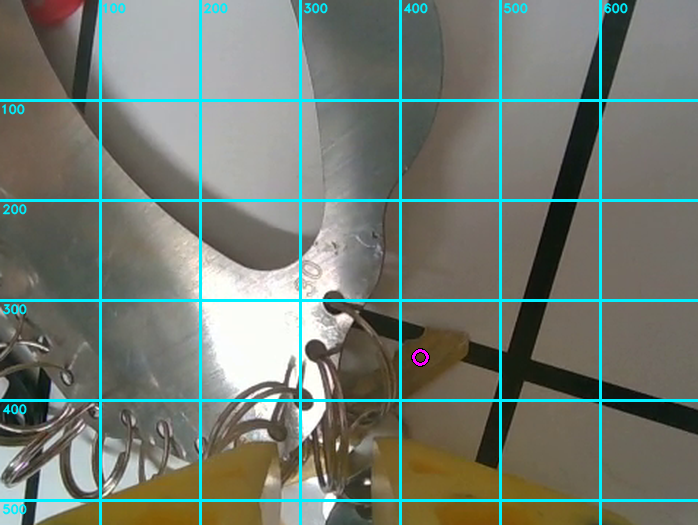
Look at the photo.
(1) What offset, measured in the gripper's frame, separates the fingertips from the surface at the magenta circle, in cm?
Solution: right 1.7 centimeters, up 1.0 centimeters and forward 1.8 centimeters
